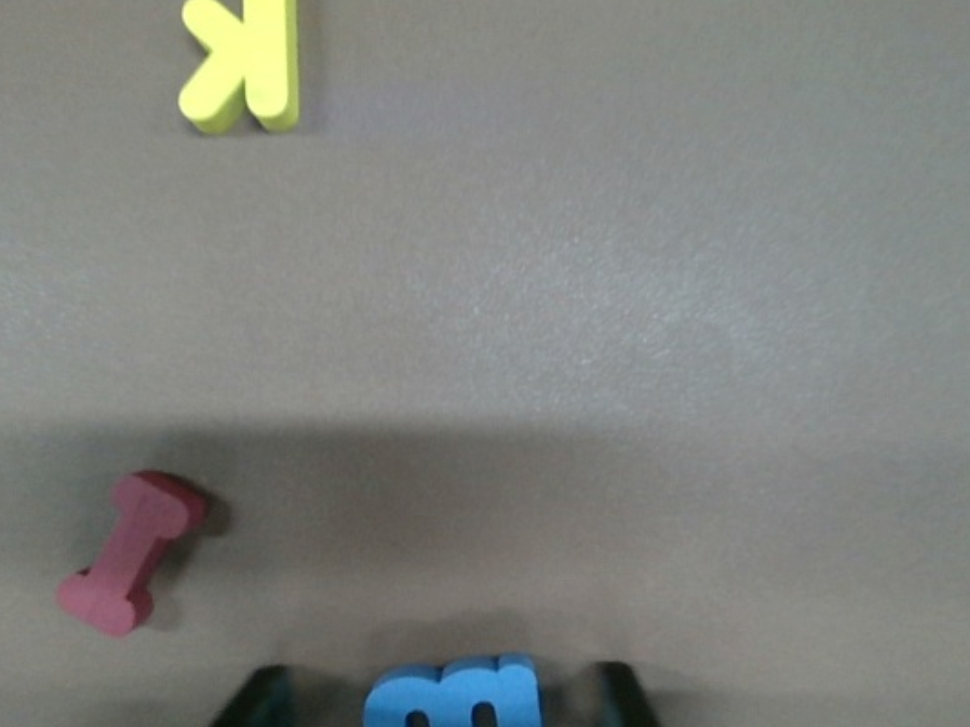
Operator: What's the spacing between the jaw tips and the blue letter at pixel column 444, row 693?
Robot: The blue letter at pixel column 444, row 693 is 26 millimetres away.
